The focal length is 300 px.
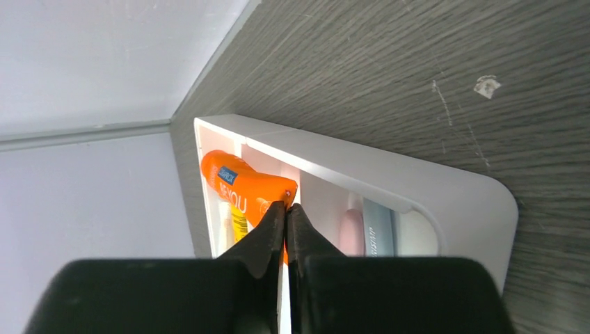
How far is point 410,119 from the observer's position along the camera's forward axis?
129 mm

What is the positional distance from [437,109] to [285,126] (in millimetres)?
118

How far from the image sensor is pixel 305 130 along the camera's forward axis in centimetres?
20.3

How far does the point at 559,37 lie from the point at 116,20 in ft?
0.98

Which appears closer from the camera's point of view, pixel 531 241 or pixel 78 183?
pixel 531 241

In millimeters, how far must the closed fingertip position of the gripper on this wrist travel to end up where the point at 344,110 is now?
62

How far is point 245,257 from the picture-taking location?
7.9 cm

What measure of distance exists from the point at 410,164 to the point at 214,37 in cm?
26.2

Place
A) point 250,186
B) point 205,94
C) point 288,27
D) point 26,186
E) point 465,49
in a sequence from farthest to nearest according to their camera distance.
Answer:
point 26,186, point 205,94, point 288,27, point 250,186, point 465,49

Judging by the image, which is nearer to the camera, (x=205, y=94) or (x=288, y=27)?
(x=288, y=27)

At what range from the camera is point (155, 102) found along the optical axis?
56.2 cm

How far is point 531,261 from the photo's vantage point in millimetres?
98

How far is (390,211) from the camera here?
0.14m

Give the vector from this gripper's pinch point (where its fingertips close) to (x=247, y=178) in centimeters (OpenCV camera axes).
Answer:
(-2.2, -1.4, 2.1)

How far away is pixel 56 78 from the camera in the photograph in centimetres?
36.2

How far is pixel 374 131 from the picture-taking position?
148 millimetres

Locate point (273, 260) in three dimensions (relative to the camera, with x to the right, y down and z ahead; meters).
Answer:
(-0.004, 0.023, 0.077)

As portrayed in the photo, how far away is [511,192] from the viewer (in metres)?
0.10

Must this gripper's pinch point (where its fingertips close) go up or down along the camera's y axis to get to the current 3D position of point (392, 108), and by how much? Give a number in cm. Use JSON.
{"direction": "up", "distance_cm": 4.6}

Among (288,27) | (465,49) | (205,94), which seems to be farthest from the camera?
(205,94)

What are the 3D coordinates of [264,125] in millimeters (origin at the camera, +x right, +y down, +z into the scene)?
(-20, -34, 226)

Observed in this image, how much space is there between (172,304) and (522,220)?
0.11m

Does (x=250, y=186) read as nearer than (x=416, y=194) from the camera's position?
No

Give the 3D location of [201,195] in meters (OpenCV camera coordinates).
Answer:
(-0.159, 0.043, 0.531)

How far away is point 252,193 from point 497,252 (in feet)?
0.35

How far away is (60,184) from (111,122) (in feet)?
0.58

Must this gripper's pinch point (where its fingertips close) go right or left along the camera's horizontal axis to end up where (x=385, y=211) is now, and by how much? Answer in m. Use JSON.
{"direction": "right", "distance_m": 0.048}
